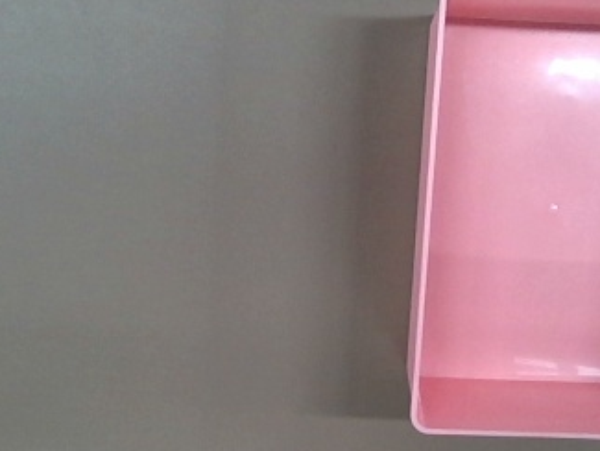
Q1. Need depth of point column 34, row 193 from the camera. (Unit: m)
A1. About 0.601 metres.

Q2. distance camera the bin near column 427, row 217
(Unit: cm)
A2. About 50.6 centimetres.

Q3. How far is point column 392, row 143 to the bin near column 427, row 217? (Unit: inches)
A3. About 4.1 inches.

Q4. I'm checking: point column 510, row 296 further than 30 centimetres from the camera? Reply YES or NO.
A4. YES.

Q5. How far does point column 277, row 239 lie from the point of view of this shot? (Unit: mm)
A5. About 602 millimetres.

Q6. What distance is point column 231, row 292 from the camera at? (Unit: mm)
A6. About 608 millimetres.

